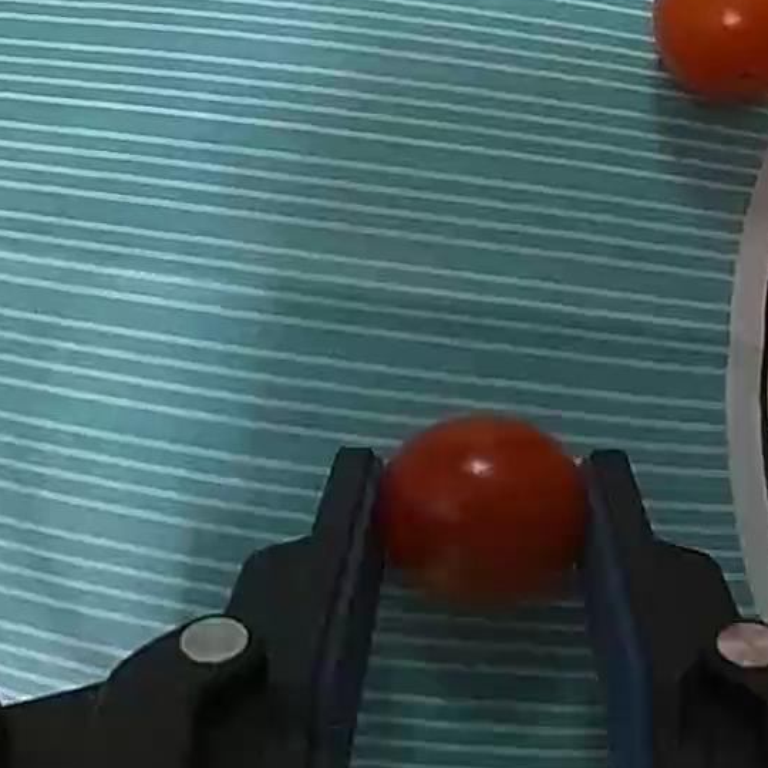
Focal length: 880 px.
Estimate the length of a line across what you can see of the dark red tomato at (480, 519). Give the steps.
Physical size ≈ 2.5 cm
Opposite edges: (480, 414), (480, 602)
Size in pixels = 602 − 414 = 188 px
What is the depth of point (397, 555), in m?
0.112
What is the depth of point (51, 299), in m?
0.130
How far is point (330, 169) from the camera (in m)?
0.142
